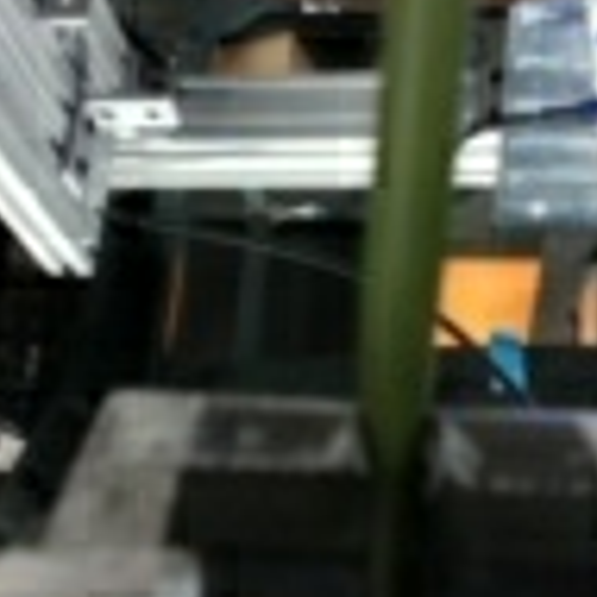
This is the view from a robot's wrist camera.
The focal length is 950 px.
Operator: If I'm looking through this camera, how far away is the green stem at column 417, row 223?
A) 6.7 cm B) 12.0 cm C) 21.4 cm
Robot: A
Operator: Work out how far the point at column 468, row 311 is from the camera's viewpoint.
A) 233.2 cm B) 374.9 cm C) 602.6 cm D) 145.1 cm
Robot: A
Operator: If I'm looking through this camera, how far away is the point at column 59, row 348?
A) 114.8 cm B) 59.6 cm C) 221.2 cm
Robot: C
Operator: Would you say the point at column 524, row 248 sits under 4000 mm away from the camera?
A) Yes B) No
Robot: A
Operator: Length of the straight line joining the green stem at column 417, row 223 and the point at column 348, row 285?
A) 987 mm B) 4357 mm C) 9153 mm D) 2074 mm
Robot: D
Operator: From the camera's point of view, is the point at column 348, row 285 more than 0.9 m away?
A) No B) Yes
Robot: B
